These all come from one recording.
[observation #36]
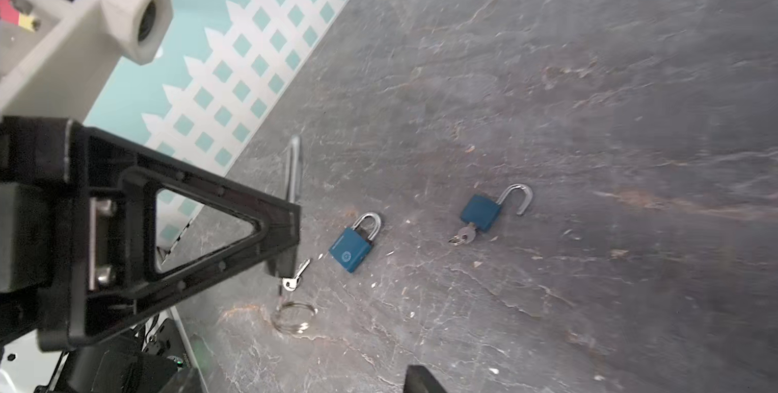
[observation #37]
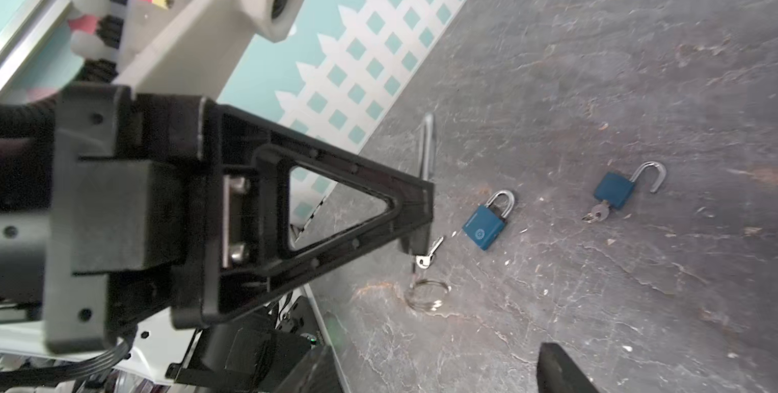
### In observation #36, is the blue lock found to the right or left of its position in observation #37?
left

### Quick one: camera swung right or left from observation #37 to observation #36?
right

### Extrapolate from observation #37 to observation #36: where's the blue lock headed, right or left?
left

